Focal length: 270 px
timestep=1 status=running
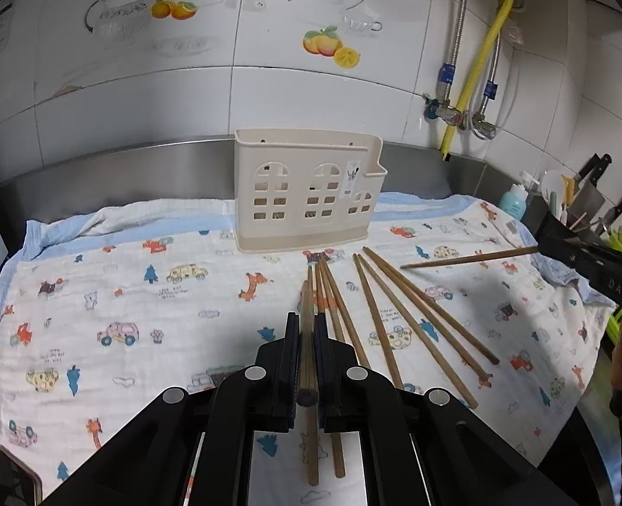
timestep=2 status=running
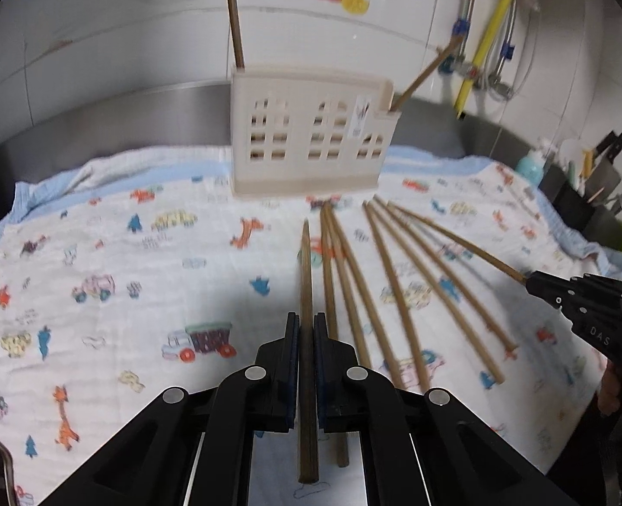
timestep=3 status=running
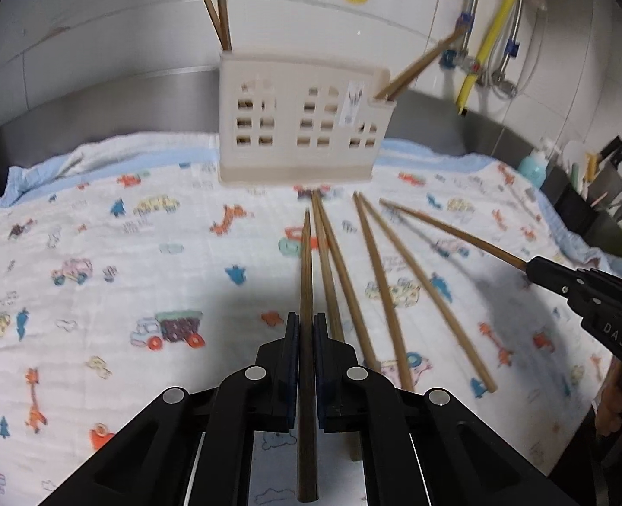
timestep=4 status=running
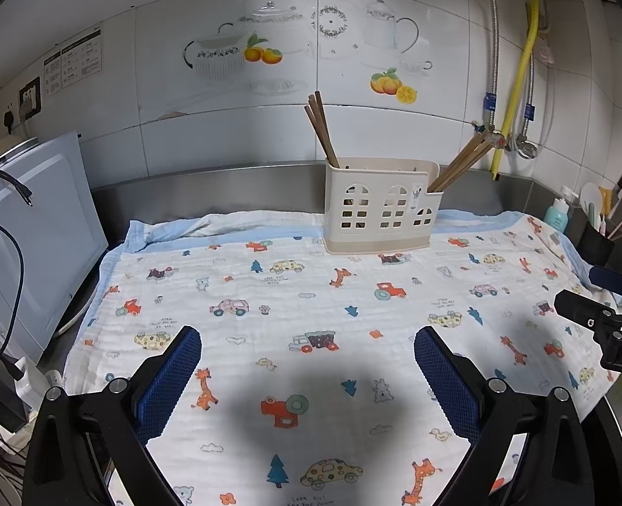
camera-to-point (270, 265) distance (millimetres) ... 400
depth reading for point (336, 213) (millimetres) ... 389
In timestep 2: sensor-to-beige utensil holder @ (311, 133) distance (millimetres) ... 253
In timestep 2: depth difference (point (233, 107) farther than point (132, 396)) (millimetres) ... 88
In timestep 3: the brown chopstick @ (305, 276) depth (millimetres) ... 201
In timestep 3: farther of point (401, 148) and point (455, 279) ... point (401, 148)
